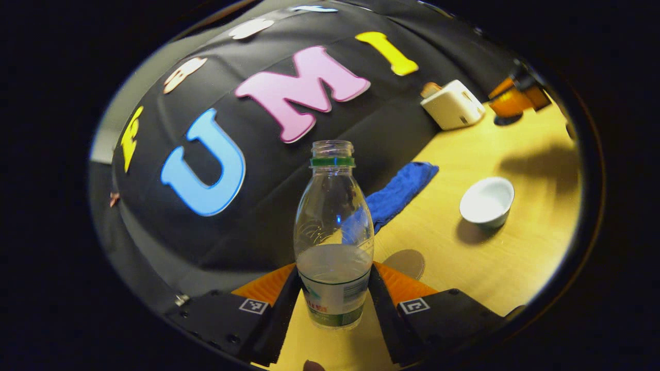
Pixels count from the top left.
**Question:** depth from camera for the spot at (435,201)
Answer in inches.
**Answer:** 12.2 inches or so.

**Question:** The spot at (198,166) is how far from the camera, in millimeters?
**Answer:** Around 399 millimeters.

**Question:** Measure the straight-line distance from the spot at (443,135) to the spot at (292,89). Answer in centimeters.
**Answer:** Approximately 55.7 centimeters.

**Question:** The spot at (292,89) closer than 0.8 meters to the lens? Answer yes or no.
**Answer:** Yes

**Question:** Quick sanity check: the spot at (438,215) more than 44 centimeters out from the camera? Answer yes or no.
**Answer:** No

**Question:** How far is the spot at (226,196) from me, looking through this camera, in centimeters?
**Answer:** The depth is 42.5 centimeters.

